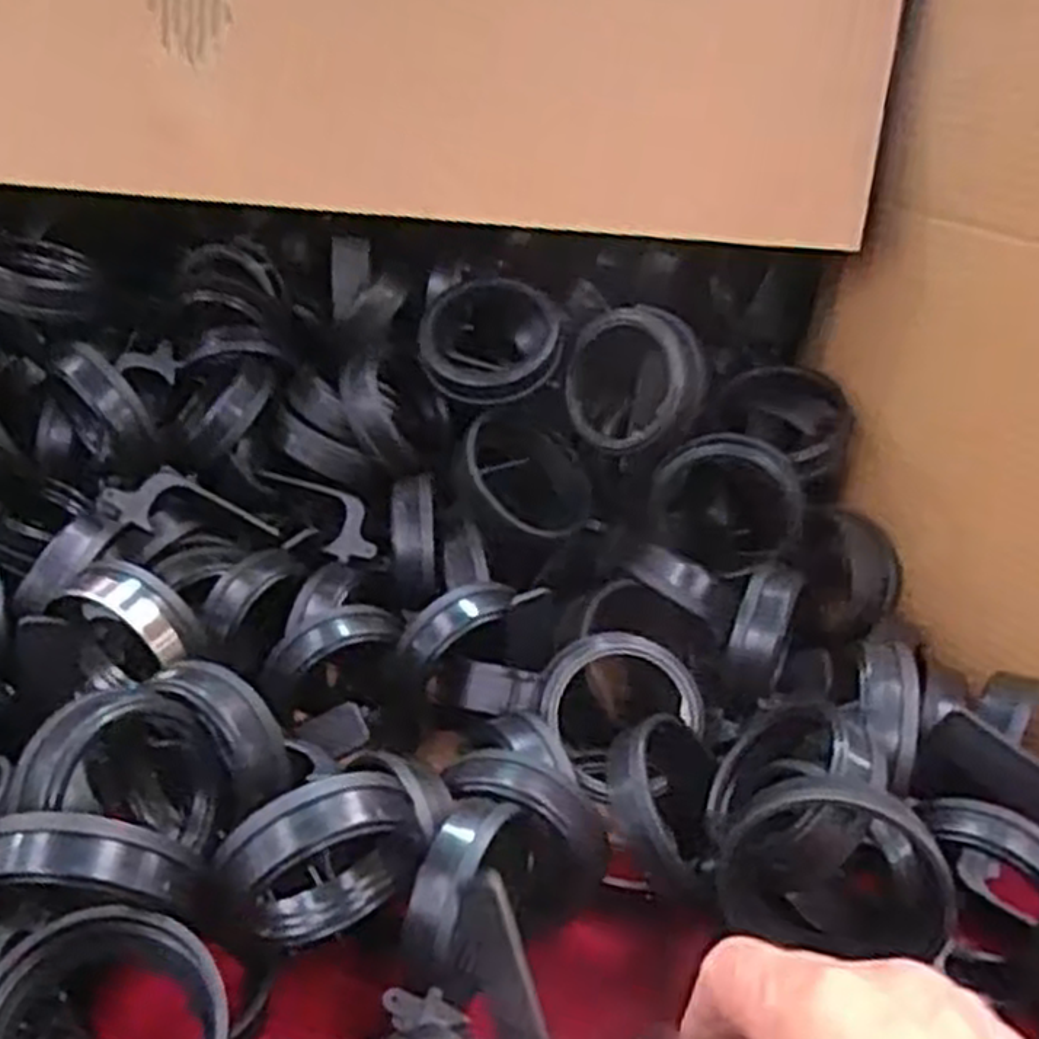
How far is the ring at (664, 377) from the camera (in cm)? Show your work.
Edges: (635, 304), (635, 453)
True span: about 7.1 cm
Span in the image = 453 - 304 = 149 px
Focal length: about 1070 px
Distance = focal length * true span / span in the image = 1070 * 7.1 / 149 = 51.0 cm
